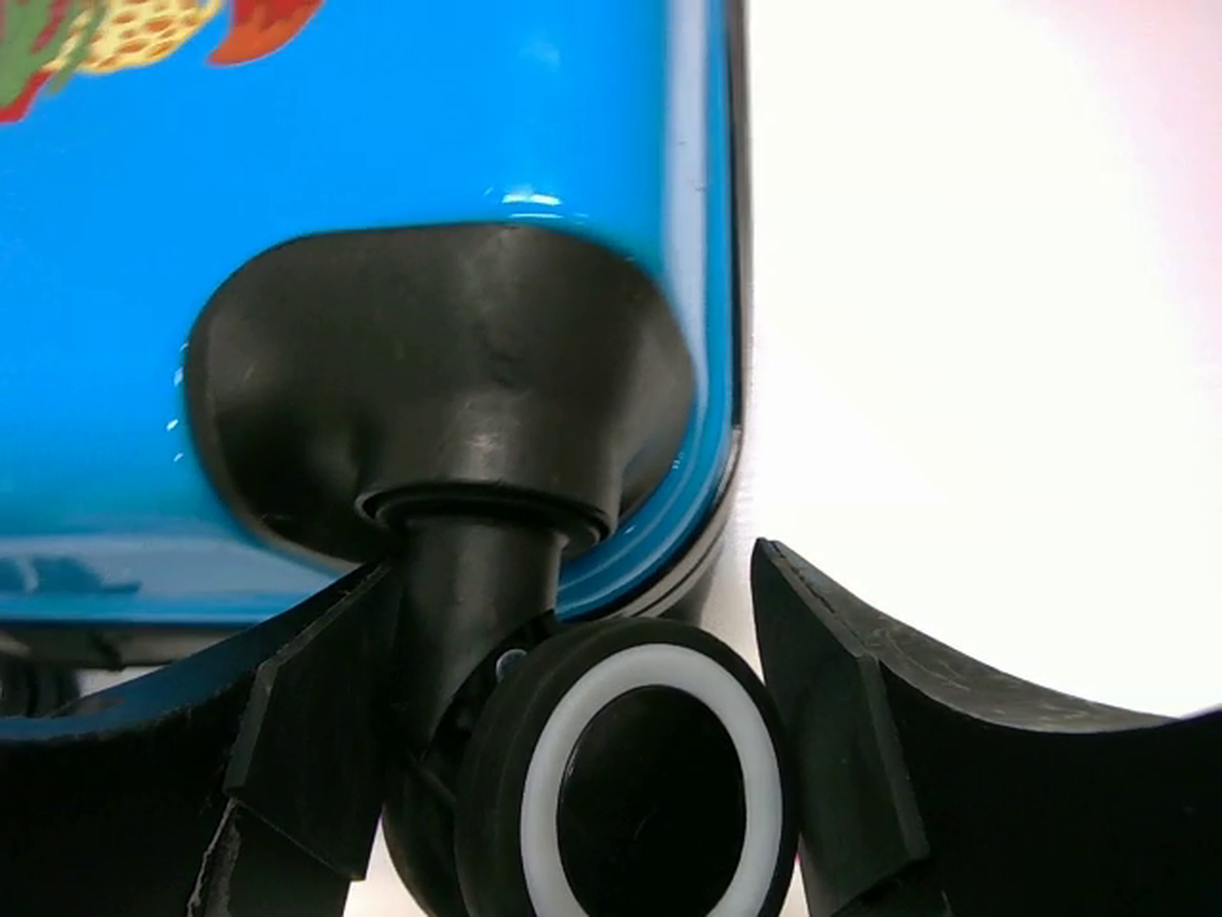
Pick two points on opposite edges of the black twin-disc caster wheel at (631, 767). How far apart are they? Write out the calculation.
Physical span ≈ 4.4 cm
Edge pixels: (463, 767), (785, 767)
Apparent span = 785 − 463 = 322 px
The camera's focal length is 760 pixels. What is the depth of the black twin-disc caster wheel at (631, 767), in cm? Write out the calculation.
Distance from the camera = focal length × physical span / apparent span = 760 × 4.4 / 322 = 10.4 cm
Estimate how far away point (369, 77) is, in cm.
13.1
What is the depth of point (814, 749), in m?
0.102
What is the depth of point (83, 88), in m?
0.141
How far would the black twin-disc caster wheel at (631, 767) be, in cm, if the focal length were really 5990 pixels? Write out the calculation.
Distance from the camera = focal length × physical span / apparent span = 5990 × 4.4 / 322 = 81.9 cm
